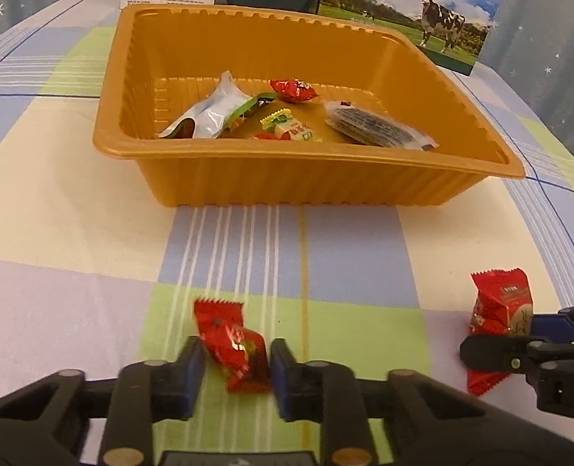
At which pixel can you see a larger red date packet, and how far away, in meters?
(501, 295), 0.179 meters

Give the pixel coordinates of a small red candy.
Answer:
(232, 339)

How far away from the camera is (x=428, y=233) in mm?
264

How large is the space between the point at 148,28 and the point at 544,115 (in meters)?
1.017

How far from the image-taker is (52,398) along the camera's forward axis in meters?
0.070

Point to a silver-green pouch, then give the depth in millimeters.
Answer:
(207, 111), 252 millimeters

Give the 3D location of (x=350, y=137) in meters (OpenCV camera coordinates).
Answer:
(0.053, -0.078, 0.312)

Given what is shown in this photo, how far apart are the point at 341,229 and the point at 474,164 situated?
95mm

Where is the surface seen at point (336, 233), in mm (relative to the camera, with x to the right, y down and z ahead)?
(31, 0, 241)

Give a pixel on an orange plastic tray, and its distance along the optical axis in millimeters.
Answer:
(300, 159), 195 millimeters

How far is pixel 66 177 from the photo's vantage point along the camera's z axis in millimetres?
217

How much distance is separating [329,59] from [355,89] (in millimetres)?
43

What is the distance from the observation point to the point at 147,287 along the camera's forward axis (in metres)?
0.184

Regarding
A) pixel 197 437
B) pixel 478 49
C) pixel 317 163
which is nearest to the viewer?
pixel 197 437

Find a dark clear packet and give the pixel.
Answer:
[379,128]

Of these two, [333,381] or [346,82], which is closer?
[333,381]

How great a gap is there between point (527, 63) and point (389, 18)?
483mm

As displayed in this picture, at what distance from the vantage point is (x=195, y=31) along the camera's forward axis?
29.7cm

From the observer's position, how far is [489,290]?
18.1 centimetres

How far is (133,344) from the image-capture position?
16.2 centimetres

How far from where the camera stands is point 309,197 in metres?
0.241

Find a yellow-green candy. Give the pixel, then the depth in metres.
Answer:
[287, 125], 0.279 metres

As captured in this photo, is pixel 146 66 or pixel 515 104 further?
pixel 515 104
